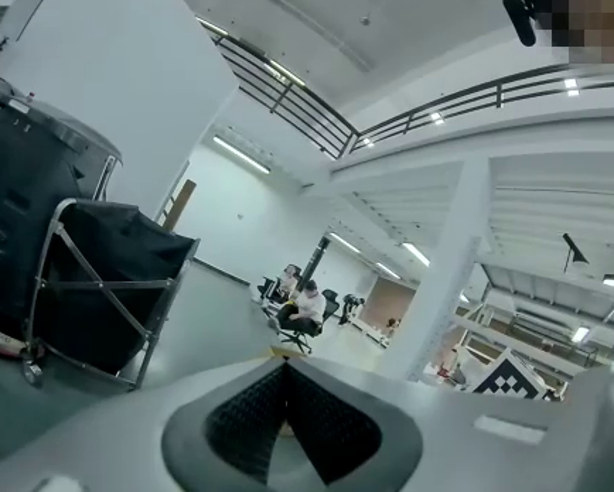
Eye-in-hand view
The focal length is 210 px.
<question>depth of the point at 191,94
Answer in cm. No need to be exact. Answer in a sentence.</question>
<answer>Looking through the camera, the point at 191,94 is about 123 centimeters away.</answer>
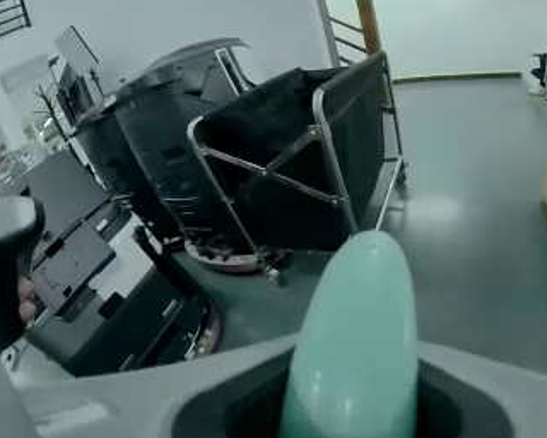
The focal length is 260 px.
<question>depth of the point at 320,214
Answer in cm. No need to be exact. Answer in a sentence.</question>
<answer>Looking through the camera, the point at 320,214 is about 85 centimeters away.</answer>
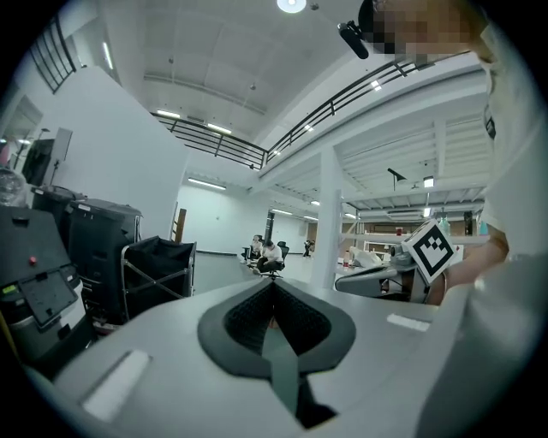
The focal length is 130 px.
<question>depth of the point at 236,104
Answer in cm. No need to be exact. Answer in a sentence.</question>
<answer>Looking through the camera, the point at 236,104 is about 413 centimeters away.</answer>
